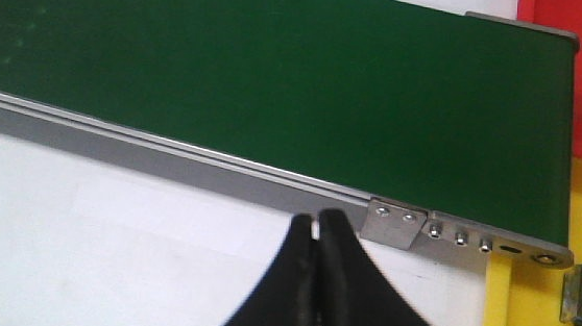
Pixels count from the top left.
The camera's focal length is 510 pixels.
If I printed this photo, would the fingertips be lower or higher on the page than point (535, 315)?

higher

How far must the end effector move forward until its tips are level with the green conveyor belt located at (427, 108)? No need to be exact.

about 208 millimeters

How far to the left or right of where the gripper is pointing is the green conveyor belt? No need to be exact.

right: 67 millimeters

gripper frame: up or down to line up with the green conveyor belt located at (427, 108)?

down

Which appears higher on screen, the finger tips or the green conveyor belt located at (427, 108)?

the green conveyor belt located at (427, 108)

